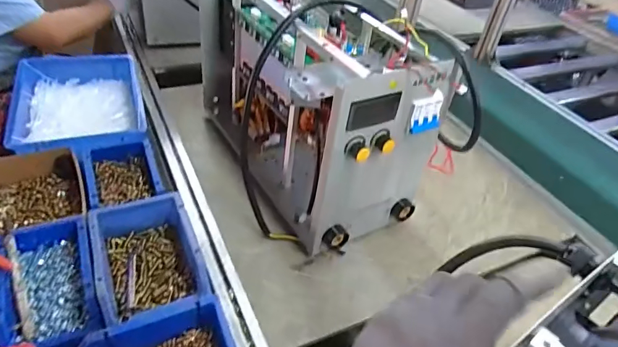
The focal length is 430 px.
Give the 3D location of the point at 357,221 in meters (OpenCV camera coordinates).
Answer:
(0.076, 0.076, 0.683)

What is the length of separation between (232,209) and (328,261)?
0.187 meters

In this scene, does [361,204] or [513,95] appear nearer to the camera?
[361,204]

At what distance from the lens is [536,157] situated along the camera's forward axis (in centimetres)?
97.7

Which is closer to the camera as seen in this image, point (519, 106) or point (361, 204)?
point (361, 204)

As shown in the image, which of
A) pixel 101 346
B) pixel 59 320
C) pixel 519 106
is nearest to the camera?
pixel 101 346

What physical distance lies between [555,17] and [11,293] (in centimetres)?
201.0

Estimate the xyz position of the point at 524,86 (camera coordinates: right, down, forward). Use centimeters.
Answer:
(60.9, -24.6, 122.1)

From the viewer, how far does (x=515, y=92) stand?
1.226 metres

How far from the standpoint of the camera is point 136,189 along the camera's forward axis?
0.664 m

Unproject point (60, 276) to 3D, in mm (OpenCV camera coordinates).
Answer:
(-317, 131, 552)

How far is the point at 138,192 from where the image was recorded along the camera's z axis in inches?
26.01

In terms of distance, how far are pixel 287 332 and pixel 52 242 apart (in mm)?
331

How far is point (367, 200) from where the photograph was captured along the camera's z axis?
66.3 cm

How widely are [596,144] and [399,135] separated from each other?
0.778m

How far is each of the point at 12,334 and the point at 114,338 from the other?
0.123 metres

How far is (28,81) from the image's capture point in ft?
2.644

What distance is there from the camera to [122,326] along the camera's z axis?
1.499ft

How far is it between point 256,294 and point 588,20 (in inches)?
69.66

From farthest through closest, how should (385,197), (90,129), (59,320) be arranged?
(90,129), (385,197), (59,320)

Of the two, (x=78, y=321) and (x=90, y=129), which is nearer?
(x=78, y=321)

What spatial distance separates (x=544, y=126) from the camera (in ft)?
3.888

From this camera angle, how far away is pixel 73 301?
0.524 meters
